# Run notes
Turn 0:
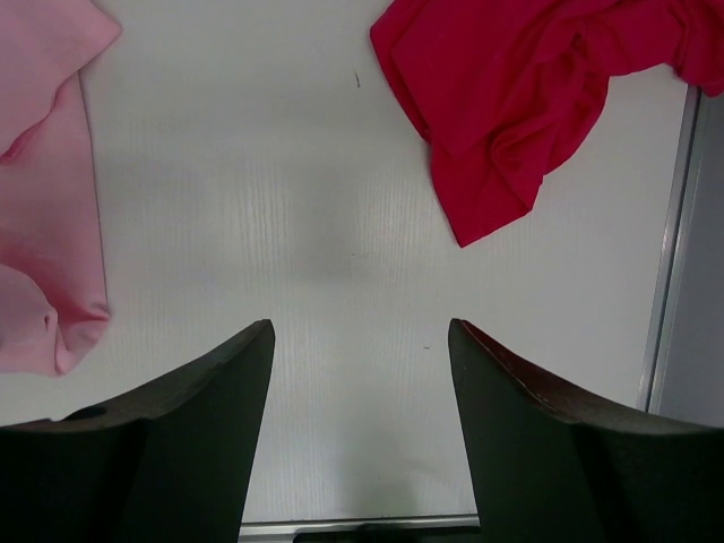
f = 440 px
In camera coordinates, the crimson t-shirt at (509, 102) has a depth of 33.8 cm.
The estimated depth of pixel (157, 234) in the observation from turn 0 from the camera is 36.8 cm.
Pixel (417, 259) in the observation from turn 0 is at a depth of 39.4 cm.
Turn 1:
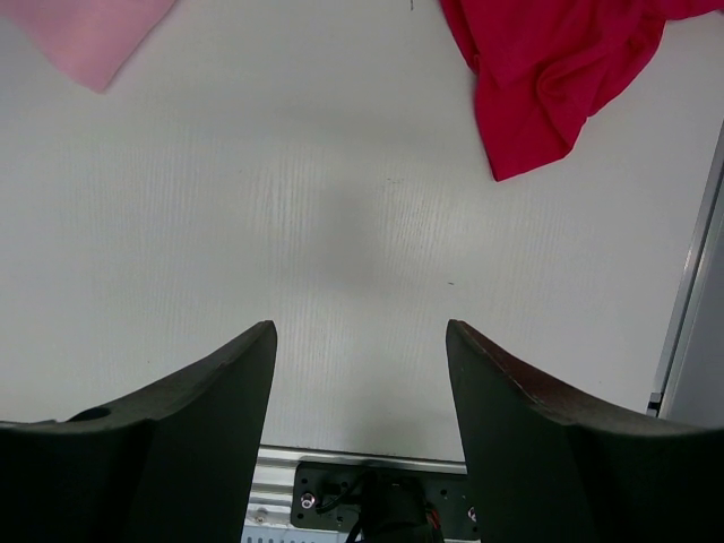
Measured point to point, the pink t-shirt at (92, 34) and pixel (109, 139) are 7.9 cm apart.
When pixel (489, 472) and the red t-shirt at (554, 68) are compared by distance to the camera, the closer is pixel (489, 472).
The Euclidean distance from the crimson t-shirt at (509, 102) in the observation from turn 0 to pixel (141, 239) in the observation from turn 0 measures 31.7 cm.
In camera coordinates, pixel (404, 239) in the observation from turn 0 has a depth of 38.9 cm.
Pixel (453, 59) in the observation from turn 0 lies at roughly 33.0 cm from the camera.
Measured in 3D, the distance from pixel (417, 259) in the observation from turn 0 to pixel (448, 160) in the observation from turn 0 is 8.9 cm.
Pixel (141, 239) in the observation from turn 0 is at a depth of 36.8 cm.
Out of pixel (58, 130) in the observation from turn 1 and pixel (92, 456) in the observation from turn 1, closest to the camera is pixel (92, 456) in the observation from turn 1.
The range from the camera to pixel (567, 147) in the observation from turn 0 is 35.2 cm.
